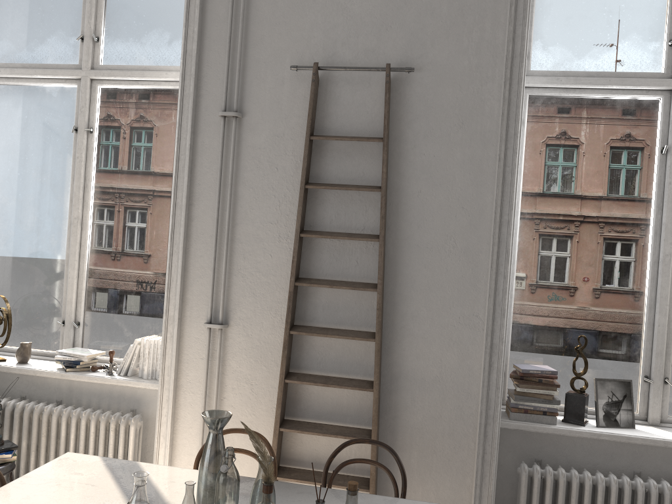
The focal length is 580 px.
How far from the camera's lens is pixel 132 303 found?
12.7ft

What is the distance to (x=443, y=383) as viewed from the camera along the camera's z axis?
3.02 meters

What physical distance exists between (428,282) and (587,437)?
1.19 meters

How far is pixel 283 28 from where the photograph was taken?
317 centimetres

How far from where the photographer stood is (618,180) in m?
3.36

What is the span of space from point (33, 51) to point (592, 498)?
175 inches

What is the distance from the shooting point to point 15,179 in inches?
158

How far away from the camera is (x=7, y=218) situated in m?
4.01

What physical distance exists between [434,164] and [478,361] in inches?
41.0

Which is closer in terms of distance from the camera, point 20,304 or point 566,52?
point 566,52

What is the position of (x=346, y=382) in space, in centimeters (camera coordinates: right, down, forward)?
(5, 66, 303)

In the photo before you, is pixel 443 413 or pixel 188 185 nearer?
pixel 443 413

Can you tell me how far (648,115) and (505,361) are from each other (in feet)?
5.36

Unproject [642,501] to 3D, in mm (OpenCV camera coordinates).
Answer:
(1545, 1231, 2936)

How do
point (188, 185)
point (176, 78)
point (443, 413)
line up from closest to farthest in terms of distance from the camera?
point (443, 413) → point (188, 185) → point (176, 78)

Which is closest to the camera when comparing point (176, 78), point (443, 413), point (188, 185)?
point (443, 413)

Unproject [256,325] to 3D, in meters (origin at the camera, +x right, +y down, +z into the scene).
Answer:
(-0.43, 0.38, 3.19)

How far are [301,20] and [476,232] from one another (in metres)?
1.48

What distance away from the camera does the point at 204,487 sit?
215cm

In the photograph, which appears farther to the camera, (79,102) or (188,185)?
(79,102)

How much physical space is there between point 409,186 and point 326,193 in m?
0.45

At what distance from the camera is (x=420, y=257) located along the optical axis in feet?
9.97

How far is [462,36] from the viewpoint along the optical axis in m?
3.01
